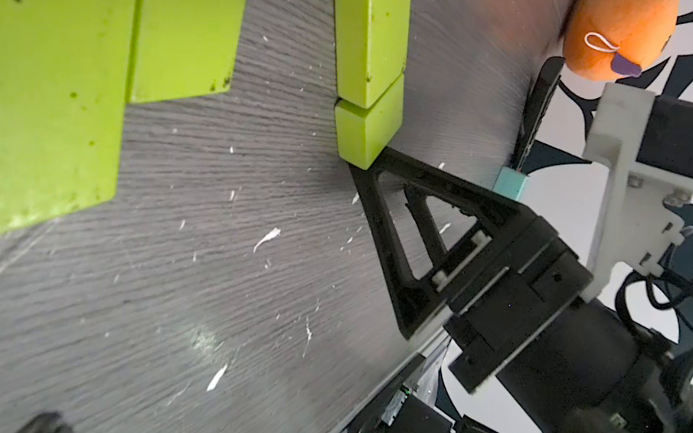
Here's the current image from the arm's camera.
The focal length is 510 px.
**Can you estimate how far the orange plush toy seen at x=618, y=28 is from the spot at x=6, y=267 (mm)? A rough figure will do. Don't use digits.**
Five hundred ninety-eight millimetres.

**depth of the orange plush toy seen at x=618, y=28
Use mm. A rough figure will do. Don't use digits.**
Five hundred forty-five millimetres.

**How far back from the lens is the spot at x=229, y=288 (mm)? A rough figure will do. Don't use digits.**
One hundred ninety-one millimetres.

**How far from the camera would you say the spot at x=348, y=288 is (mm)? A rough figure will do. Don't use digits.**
Three hundred fifteen millimetres.

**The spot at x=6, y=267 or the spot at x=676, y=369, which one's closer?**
The spot at x=6, y=267.

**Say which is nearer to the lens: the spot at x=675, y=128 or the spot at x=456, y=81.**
The spot at x=675, y=128.

